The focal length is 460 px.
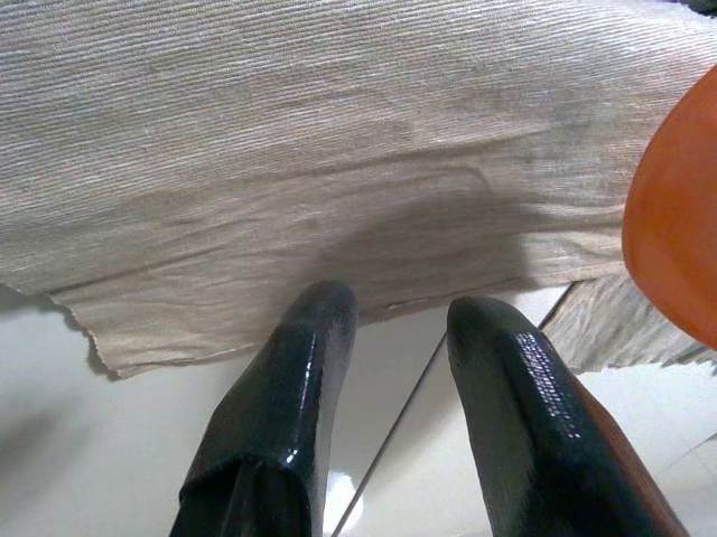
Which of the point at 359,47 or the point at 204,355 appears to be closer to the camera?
the point at 359,47

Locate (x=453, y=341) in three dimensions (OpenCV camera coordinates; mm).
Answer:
(20, 16, 98)

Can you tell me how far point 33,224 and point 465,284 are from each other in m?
0.222

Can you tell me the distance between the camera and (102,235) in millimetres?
171

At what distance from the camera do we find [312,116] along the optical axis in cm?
15.9

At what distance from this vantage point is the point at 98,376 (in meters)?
0.275

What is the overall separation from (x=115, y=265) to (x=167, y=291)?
31 millimetres

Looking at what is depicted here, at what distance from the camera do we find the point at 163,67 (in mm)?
134

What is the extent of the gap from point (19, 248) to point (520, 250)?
243mm

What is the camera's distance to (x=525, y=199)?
233 millimetres

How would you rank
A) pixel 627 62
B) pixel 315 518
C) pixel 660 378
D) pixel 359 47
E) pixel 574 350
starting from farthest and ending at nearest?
pixel 660 378, pixel 574 350, pixel 627 62, pixel 359 47, pixel 315 518

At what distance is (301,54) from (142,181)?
6.9cm

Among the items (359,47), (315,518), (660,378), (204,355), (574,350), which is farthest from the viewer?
(660,378)

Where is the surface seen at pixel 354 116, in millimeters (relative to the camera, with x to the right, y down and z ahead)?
(-2, -54, 164)

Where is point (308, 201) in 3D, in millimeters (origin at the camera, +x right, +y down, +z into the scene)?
(-22, -28, 194)

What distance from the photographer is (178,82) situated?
13.9 centimetres

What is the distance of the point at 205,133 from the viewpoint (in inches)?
5.98

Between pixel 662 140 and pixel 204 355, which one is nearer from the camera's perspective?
pixel 662 140

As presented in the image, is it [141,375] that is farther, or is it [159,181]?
[141,375]

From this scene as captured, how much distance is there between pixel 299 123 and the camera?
160mm

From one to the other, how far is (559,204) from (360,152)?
12.6 centimetres

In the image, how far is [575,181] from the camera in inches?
9.13

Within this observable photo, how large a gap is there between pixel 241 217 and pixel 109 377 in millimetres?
162
